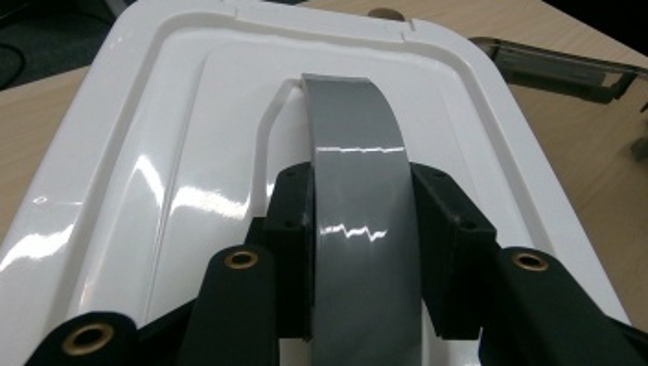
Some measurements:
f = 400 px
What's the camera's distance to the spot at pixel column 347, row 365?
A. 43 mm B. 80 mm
B.

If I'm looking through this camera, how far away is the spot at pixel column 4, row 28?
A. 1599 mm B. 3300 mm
A.

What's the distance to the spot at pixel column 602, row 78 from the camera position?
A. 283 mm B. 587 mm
A.

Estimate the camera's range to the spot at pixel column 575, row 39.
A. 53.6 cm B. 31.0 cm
A.

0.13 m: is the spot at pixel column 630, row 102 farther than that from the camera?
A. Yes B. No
A.

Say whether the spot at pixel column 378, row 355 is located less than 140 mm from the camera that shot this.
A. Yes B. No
A.

